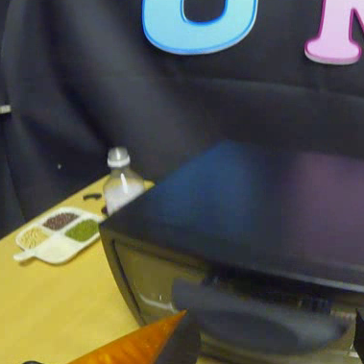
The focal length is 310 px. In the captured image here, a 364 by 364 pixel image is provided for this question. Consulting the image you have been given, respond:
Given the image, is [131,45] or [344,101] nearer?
[344,101]

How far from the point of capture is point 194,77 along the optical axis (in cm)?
66.1

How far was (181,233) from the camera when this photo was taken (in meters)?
0.208

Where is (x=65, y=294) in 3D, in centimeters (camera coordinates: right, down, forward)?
(-17.4, 17.2, 39.6)

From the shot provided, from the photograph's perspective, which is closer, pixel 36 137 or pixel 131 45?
pixel 131 45

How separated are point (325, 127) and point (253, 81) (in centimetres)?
18.5

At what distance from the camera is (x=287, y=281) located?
158mm

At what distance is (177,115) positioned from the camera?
0.712m

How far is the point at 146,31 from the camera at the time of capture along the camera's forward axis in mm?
655

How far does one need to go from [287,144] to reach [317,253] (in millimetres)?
505

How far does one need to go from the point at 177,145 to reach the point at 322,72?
14.59 inches

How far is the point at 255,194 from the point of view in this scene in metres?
0.246

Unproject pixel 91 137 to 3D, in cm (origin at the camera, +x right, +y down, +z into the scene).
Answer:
(-24.7, -13.2, 81.4)

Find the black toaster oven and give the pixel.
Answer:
(314, 254)

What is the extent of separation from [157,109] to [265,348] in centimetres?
65.3

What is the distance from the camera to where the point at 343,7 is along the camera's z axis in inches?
18.34

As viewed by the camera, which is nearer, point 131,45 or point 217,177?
point 217,177

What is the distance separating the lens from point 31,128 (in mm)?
853
